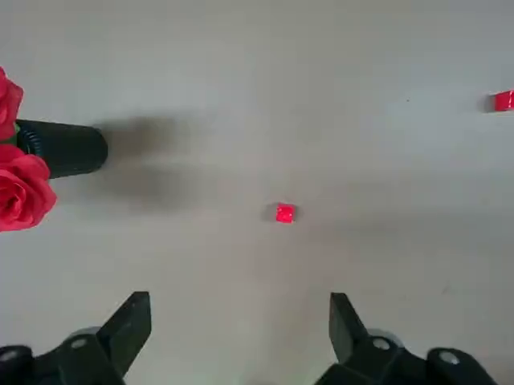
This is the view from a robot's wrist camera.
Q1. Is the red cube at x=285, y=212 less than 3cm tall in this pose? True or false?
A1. False.

